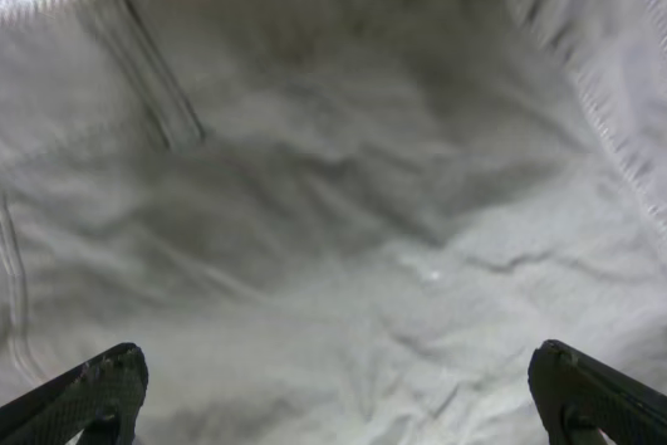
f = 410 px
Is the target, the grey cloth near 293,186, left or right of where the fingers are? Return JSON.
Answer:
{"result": "left"}
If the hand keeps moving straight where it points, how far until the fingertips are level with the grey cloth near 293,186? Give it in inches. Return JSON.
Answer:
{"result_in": 2.8}
